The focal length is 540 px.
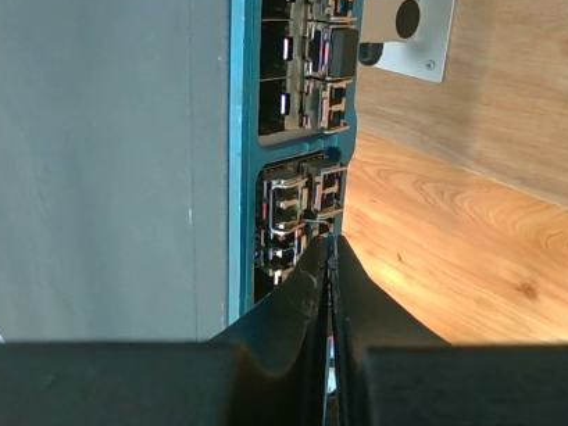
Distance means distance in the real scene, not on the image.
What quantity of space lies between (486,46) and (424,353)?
0.40 meters

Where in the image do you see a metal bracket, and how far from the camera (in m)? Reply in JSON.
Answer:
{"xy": [413, 13], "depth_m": 0.370}

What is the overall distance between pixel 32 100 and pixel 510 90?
31.3 cm

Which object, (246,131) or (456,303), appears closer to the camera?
(246,131)

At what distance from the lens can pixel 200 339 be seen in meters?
0.17

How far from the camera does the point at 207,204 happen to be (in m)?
0.15

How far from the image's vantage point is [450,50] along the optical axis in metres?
0.41

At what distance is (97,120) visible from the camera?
187mm

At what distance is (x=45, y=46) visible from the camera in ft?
0.67

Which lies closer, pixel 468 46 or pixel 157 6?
pixel 157 6

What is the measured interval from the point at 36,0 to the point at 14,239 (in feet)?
0.50

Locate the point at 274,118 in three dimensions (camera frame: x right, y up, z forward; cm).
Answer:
(-0.2, 2.5, 13.9)

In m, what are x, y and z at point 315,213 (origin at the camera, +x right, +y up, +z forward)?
(0.009, 0.000, 0.150)

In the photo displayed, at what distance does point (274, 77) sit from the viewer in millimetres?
134

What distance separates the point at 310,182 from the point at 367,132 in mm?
383

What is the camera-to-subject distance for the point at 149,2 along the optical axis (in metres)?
0.14

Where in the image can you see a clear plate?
(549, 29)

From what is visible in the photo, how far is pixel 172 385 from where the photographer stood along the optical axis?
3.4 centimetres

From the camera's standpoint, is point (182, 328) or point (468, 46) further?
point (468, 46)
